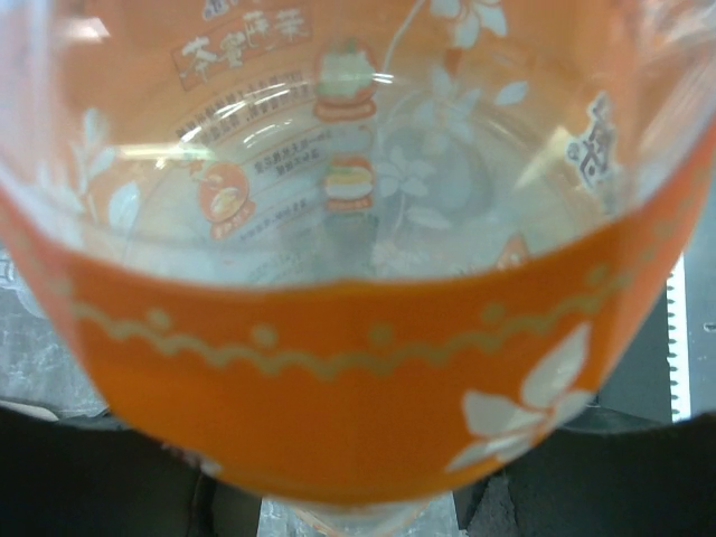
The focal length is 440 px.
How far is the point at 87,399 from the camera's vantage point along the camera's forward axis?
45.1 centimetres

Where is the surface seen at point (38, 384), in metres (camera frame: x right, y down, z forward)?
(-0.350, 0.123, 0.466)

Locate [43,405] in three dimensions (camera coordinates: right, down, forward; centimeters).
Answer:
(-34.2, 14.4, 46.1)

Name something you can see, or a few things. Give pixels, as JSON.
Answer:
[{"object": "orange bottle", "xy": [358, 392]}]

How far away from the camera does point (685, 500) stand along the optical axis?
0.030 m

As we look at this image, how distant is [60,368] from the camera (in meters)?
0.463

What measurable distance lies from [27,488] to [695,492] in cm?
4.8

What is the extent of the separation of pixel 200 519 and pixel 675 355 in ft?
1.358

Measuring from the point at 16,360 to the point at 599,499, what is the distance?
0.604 meters

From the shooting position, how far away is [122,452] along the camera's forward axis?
1.29 inches

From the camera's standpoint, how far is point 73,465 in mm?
33

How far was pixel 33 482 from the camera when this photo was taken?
0.105ft

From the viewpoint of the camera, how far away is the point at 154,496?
1.21 inches

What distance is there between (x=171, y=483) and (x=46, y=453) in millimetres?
11

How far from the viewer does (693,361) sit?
34.4cm
